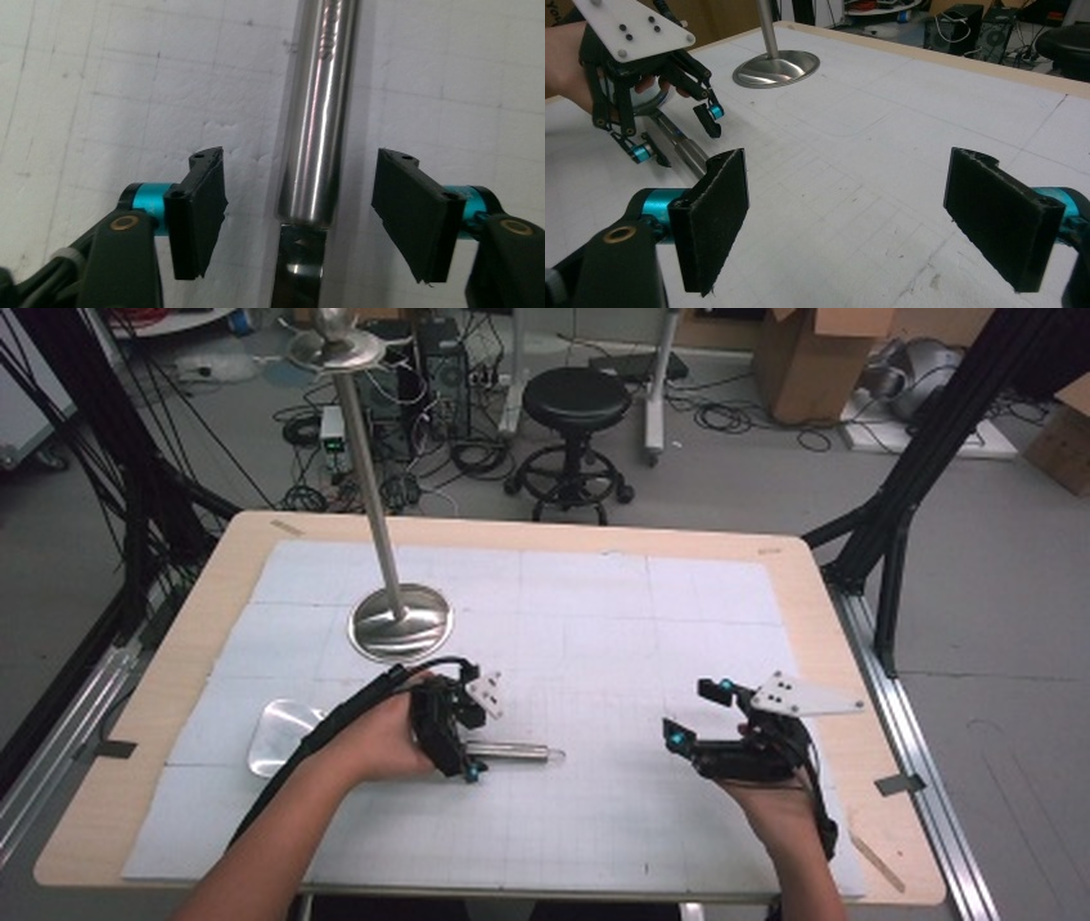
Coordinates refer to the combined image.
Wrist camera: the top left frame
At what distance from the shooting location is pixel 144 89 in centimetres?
11.5

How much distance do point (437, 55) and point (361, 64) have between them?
0.105ft

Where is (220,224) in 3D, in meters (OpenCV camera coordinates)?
(-0.018, 0.026, 0.100)

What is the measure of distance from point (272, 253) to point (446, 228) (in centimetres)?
6.5

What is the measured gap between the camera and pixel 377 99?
0.374 feet

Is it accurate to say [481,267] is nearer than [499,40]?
Yes

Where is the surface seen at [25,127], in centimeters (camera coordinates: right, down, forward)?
(-10.2, -1.0, 11.4)

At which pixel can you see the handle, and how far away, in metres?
[318, 129], 0.100 metres

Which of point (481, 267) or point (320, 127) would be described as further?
point (320, 127)

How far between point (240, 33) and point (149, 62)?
40mm

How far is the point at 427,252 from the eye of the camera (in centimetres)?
6.8

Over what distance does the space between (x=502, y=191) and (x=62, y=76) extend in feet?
0.61

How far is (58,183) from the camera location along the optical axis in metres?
0.11

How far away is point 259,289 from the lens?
0.355ft

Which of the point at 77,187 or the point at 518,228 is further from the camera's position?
the point at 77,187

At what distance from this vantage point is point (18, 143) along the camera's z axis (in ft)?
0.37

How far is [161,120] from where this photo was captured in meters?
0.11

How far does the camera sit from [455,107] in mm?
114
